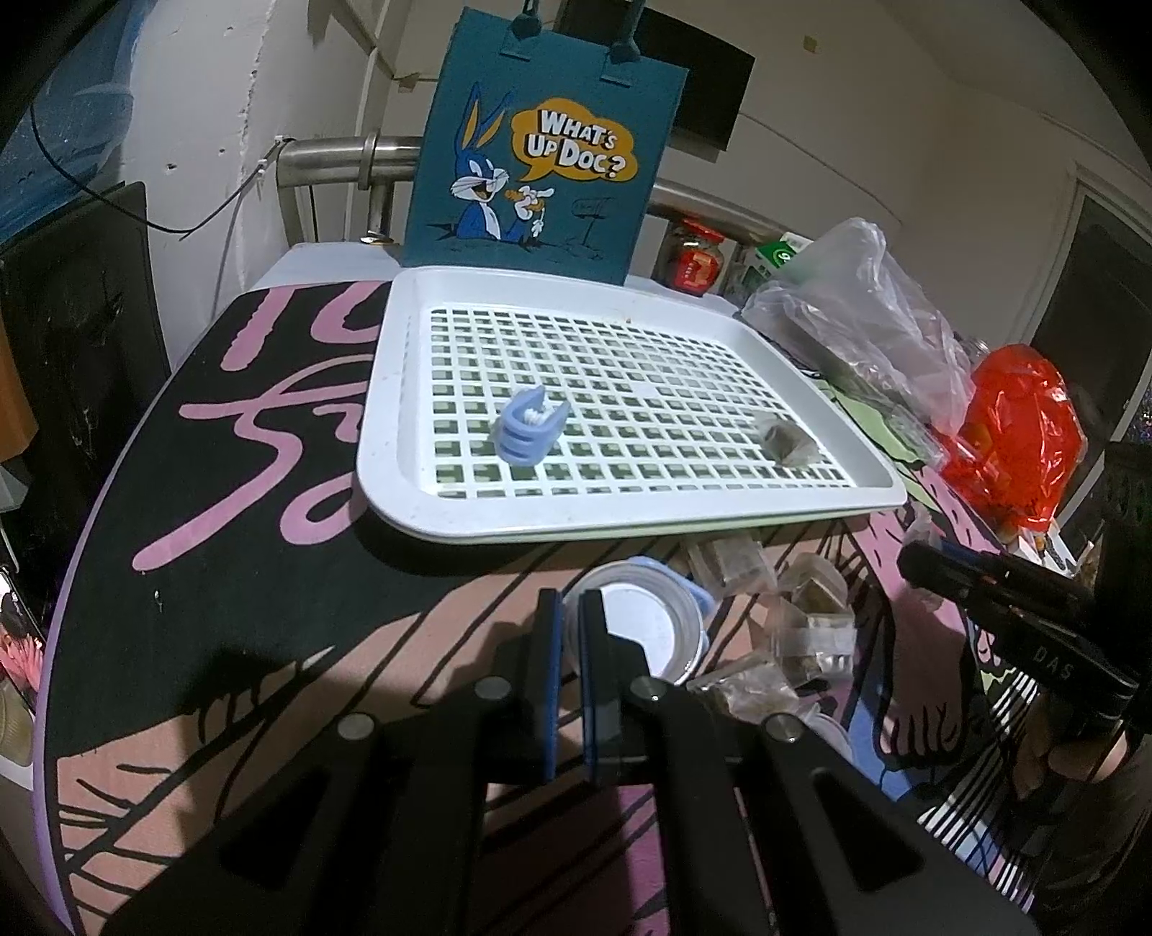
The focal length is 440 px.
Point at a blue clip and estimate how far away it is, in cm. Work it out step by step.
Pixel: (530, 433)
Edge pixels: (500, 413), (557, 440)
Size in pixels = √((557 - 500)² + (440 - 413)²) = 63 px
Real size ≈ 2.7 cm
Distance from the camera = focal length · real size / size in pixels = 440 · 2.7 / 63 = 18.9 cm
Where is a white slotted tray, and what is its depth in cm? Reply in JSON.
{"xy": [634, 519], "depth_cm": 15.0}
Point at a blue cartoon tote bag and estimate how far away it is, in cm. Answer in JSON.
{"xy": [548, 145], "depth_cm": 36.5}
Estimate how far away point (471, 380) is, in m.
0.236
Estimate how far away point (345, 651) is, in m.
0.125
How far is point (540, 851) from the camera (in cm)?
9.5
